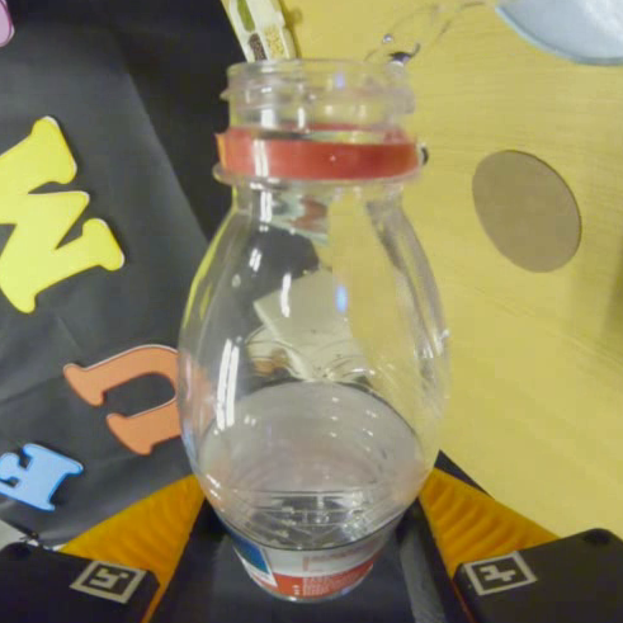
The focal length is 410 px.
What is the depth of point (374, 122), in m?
0.06
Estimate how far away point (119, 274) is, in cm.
71.4
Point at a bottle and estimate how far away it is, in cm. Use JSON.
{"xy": [311, 335], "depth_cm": 7.2}
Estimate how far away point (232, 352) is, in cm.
7.6
